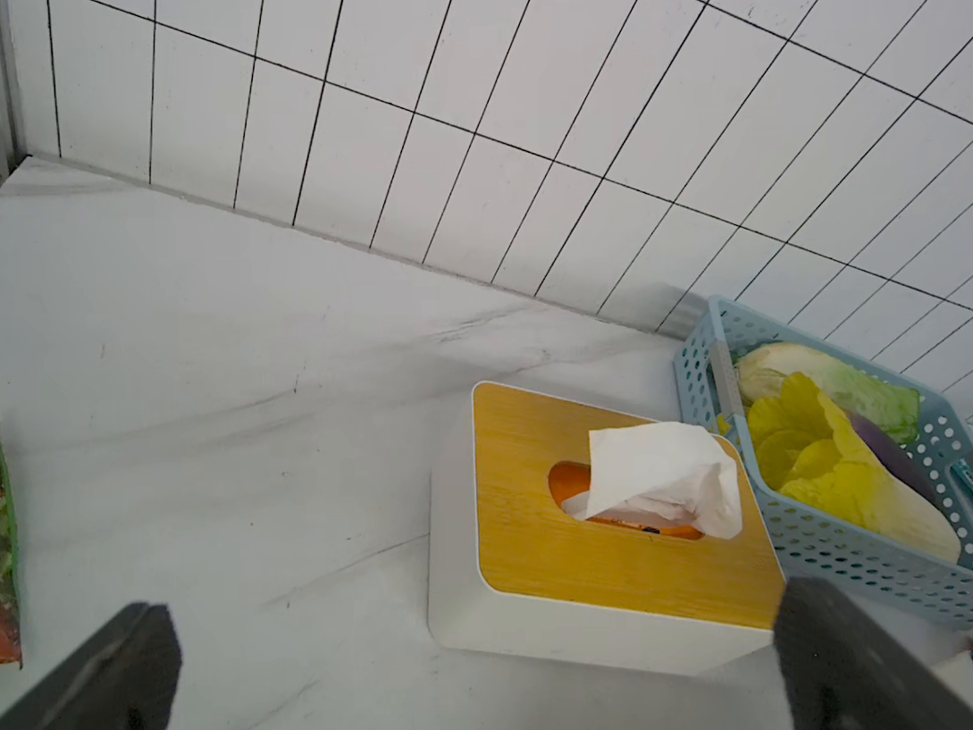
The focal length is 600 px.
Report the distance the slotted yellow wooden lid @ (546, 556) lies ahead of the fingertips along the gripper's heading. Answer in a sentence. The remaining forward travel before the fingers are even with the slotted yellow wooden lid @ (546, 556) is 6.7 in.
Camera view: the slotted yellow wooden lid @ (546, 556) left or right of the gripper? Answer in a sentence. To center on the slotted yellow wooden lid @ (546, 556), the arm must translate right.
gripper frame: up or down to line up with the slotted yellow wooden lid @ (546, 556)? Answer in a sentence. In the tool frame, pointing straight at the slotted yellow wooden lid @ (546, 556) requires the gripper to move down.
